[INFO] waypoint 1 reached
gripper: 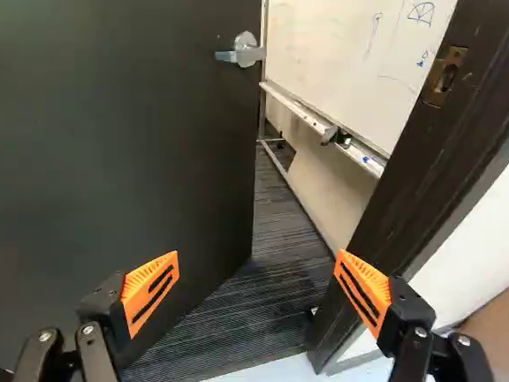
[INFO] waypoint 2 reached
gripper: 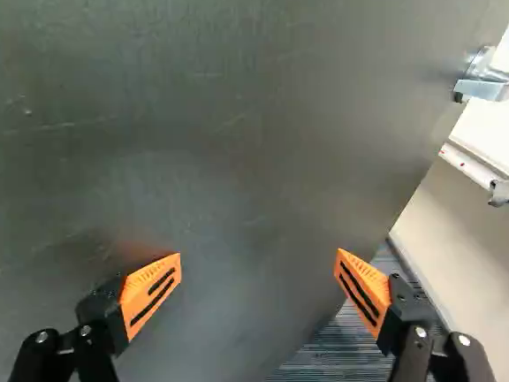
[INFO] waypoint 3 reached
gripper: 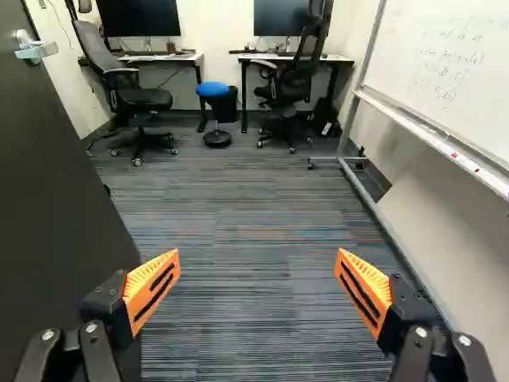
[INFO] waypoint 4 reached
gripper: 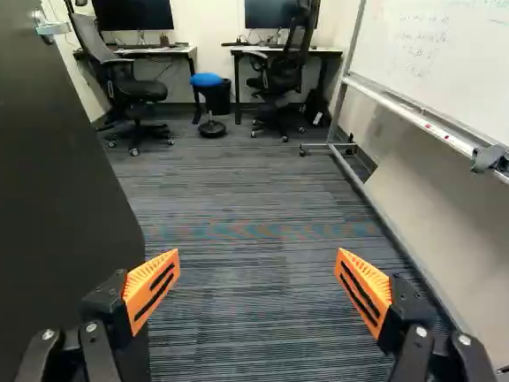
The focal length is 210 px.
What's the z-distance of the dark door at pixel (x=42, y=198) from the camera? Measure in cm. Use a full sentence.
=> From the lens, the dark door at pixel (x=42, y=198) is about 42.7 centimeters away.
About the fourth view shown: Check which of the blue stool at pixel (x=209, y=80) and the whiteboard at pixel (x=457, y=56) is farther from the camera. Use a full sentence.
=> Of the blue stool at pixel (x=209, y=80) and the whiteboard at pixel (x=457, y=56), the camera is farther from the blue stool.
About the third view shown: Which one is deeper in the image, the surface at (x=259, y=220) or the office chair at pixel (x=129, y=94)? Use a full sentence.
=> Of the office chair at pixel (x=129, y=94) and the surface at (x=259, y=220), the one with the larger depth is the office chair at pixel (x=129, y=94).
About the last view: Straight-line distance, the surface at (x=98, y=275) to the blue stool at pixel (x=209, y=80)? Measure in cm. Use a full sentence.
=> Measured in 3D, the distance from the surface at (x=98, y=275) to the blue stool at pixel (x=209, y=80) is 195.0 centimeters.
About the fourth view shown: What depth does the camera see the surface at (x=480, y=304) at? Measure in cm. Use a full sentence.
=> From where the picture was taken, the surface at (x=480, y=304) is about 79.0 centimeters away.
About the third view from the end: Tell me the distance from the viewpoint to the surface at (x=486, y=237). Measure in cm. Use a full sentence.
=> The image puts the surface at (x=486, y=237) at a depth of 82.6 centimeters.
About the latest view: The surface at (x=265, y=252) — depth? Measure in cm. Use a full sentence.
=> The z-distance from the camera to the surface at (x=265, y=252) is 117.9 centimeters.
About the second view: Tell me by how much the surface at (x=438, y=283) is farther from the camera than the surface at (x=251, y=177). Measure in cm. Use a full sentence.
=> The surface at (x=438, y=283) is more remote from the camera than the surface at (x=251, y=177) by 82.4 centimeters.
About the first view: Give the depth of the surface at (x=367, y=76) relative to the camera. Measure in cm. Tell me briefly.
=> The scene depth at the surface at (x=367, y=76) is 81.7 centimeters.
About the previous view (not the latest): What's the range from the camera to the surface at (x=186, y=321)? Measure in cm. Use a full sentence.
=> The image puts the surface at (x=186, y=321) at a depth of 91.1 centimeters.
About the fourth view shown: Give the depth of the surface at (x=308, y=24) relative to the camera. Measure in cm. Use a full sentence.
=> From where the picture was taken, the surface at (x=308, y=24) is about 184.9 centimeters away.
